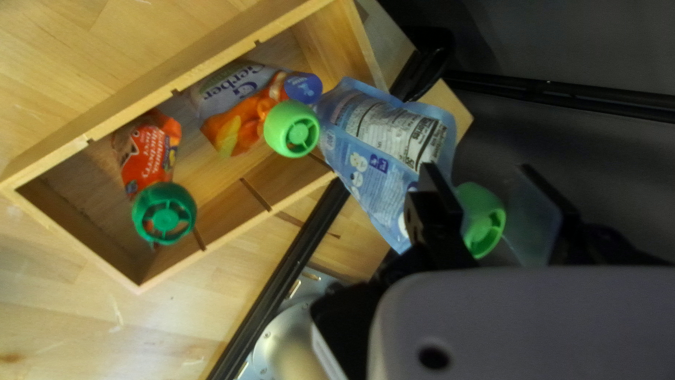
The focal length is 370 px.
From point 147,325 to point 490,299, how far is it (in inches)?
15.29

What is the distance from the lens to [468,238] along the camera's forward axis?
0.505ft

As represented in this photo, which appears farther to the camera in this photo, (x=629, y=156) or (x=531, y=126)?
(x=531, y=126)

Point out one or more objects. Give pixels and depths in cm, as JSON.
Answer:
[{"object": "red pouch", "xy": [149, 151], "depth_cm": 24.0}, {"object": "fruit-picture pouch", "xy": [236, 119], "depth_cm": 23.4}, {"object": "blue pouch", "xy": [383, 145], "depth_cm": 19.5}]

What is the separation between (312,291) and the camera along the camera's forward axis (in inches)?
18.41

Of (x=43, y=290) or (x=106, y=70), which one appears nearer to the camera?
(x=106, y=70)

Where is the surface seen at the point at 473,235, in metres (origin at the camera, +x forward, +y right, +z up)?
(0.155, 0.060, -0.022)

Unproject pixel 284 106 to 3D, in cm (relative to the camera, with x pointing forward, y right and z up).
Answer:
(20.8, -2.6, 4.4)

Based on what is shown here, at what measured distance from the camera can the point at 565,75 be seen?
0.57 metres

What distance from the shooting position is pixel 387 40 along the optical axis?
0.40 metres

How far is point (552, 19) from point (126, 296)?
59.6 cm

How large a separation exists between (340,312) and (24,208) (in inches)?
9.75

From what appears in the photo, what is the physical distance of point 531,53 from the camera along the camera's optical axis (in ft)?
1.85

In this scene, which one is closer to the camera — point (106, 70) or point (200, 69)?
point (200, 69)

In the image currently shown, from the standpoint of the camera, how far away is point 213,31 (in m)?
0.32

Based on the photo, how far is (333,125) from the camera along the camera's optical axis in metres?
0.23

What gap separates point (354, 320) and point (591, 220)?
580 mm

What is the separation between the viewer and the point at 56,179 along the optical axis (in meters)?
0.29
